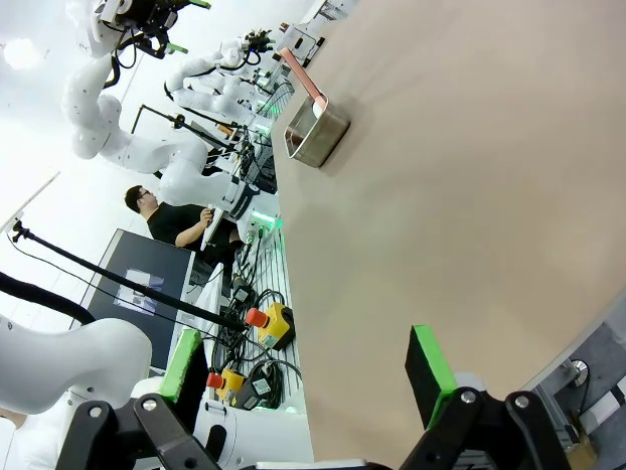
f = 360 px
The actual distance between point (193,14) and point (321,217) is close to four hundred twenty-four centimetres.
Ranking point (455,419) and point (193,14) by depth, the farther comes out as point (193,14).
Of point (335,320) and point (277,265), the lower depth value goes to point (335,320).
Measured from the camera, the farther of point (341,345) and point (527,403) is point (341,345).
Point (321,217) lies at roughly fifty-five centimetres from the camera.
